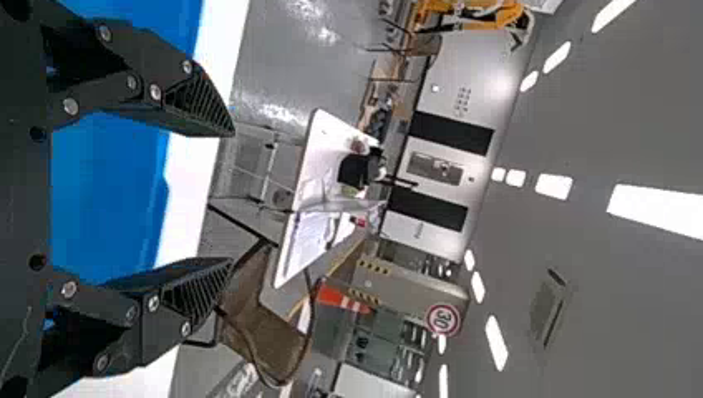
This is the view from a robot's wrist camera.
**Question:** For this image, determine the depth of pixel (596, 357). A rough figure will do.
**Answer:** approximately 2.8 m

**Question:** Let me know the depth of pixel (639, 153). A rough figure will do.
**Answer:** approximately 3.0 m

**Question:** need distance pixel (221, 329) to pixel (582, 335)
A rough figure will do.
**Answer:** approximately 3.1 m

